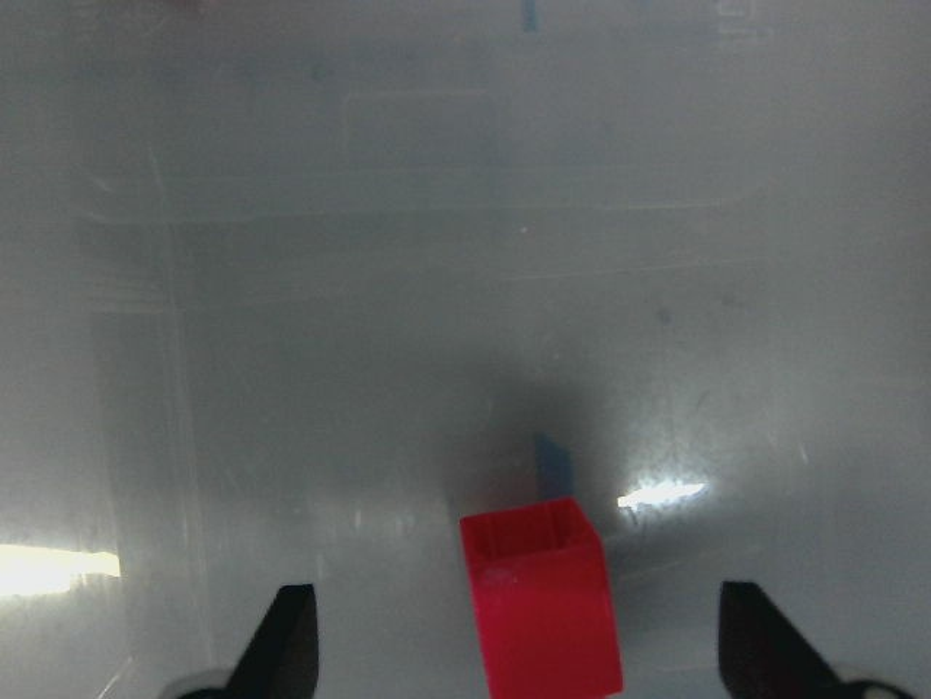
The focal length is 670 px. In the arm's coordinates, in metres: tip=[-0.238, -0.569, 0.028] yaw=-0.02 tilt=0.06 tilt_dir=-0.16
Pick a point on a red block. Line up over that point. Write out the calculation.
Red block: at (541, 610)
Spot straight below the gripper: (521, 594)
Offset right in the image ≈ 0.004 m
Offset up in the image ≈ 0.000 m
Image right, in the arm's axes = (cos(yaw), sin(yaw)) = (cos(-0.02), sin(-0.02)) = (1.000, -0.020)
Image up, in the arm's axes = (-sin(yaw), cos(yaw)) = (0.020, 1.000)
Move = offset right × image right + offset up × image up = 0.004 × (1.000, -0.020) + 0.000 × (0.020, 1.000) = (0.004, 0.000) m
Goal = tip + move = (-0.238, -0.569) + (0.004, 0.000) = (-0.234, -0.569) m
Distance to move = √(0.004² + 0.000²) = 0.004 m
Lined up before the move (within 0.02 m)? 0.004 < 0.02, so yes
